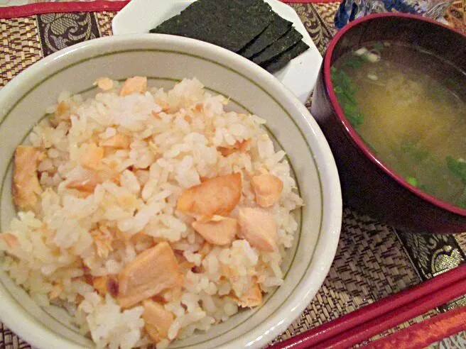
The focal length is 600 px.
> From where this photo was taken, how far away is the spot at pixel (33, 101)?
Somewhere near 240 millimetres.
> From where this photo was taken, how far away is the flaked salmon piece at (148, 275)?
Somewhere near 219 millimetres.
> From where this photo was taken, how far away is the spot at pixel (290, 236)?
Somewhere near 244 millimetres.
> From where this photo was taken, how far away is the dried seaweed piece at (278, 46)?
Somewhere near 320 millimetres.
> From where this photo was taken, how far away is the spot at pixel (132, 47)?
Somewhere near 256 millimetres.
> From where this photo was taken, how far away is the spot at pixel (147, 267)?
Somewhere near 219 millimetres.
